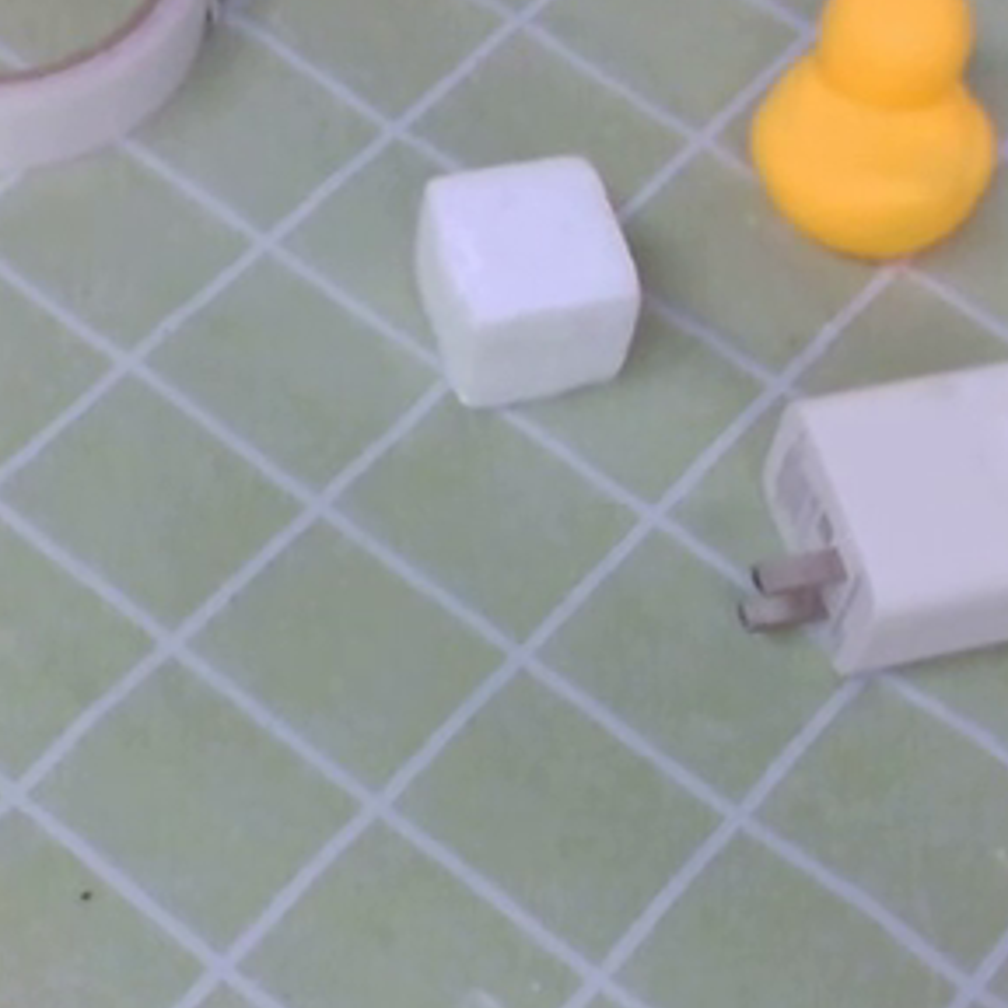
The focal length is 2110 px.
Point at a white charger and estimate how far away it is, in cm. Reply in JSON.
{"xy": [960, 509], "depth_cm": 36.9}
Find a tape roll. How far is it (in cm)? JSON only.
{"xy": [19, 120], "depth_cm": 42.2}
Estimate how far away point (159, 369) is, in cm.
41.1
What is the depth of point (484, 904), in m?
0.363
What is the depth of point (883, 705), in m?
0.383
